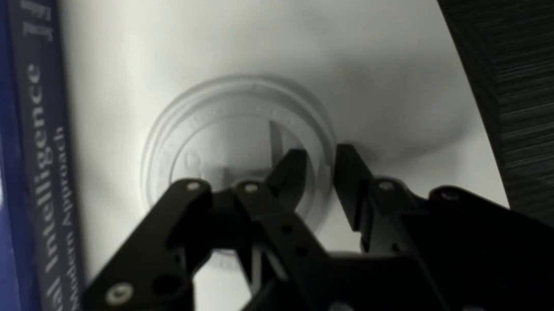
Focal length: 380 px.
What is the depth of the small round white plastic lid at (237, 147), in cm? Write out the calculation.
True size ≈ 8.2 cm
Endpoints: (149, 136), (333, 160)
Size in the image = √((333 − 149)² + (160 − 136)²) = 186 px
Depth = focal length × true size ÷ size in the image = 380 × 8.2 ÷ 186 = 16.8 cm
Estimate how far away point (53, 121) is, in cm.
14.6
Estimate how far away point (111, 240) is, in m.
0.17
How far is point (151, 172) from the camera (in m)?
0.16
